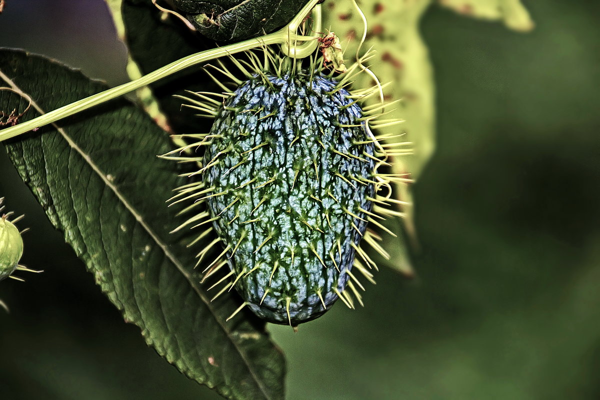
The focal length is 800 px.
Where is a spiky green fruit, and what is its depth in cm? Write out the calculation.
Position in the image: (290, 183)
Edge pixels: (285, 322), (292, 61)
Size in the image = sqrt((292 - 285)^2 + (322 - 61)^2) = 261 px
True size: about 4.9 cm
Depth = focal length * true size / size in the image = 800 * 4.9 / 261 = 15.0 cm
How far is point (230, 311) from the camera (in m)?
0.178
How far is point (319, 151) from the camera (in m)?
0.147
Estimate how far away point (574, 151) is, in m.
0.192
